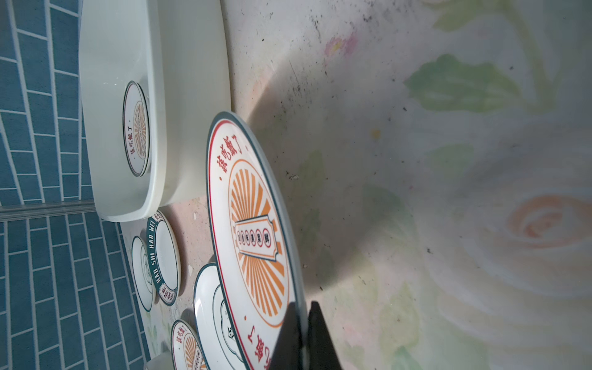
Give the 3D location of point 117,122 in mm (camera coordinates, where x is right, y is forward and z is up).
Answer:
(-423, 480, 153)

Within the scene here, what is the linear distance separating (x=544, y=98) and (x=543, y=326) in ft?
0.338

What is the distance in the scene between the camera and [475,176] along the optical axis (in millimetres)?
114

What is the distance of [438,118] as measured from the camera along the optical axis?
0.401ft

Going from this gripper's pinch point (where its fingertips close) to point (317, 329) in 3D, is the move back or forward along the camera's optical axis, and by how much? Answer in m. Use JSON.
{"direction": "back", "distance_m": 0.021}

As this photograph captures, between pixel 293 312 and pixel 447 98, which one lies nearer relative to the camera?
pixel 293 312

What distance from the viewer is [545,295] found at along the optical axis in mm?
100

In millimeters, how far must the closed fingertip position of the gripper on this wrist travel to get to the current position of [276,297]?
46

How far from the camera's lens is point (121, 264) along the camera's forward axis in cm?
74.7

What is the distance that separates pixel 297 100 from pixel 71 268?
0.927 meters

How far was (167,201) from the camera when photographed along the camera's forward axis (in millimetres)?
214

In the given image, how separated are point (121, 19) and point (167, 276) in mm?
460

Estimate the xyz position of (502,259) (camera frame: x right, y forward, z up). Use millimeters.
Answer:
(106, 109, -32)

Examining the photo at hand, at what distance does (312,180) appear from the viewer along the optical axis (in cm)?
18.3

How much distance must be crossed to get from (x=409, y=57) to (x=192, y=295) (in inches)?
17.51

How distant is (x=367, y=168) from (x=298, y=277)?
0.097 meters

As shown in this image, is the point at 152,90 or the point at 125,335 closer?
the point at 152,90

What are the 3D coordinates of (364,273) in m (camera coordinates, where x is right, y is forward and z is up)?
(0.049, 0.159, -0.057)

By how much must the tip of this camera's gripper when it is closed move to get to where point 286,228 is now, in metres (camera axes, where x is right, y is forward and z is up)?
(-0.005, -0.010, 0.037)

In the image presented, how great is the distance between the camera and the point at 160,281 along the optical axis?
455 mm

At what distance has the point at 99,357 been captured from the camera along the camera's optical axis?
605mm

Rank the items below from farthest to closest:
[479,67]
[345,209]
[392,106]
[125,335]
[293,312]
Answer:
[125,335] > [345,209] > [392,106] > [479,67] > [293,312]

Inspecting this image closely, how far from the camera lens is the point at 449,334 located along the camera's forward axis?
128 mm

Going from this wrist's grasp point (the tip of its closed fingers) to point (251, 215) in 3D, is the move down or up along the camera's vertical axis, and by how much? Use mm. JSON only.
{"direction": "up", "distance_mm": 35}

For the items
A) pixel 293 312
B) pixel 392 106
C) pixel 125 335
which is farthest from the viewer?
pixel 125 335

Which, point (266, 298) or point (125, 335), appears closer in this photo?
point (266, 298)

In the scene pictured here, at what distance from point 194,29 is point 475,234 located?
26.8 cm
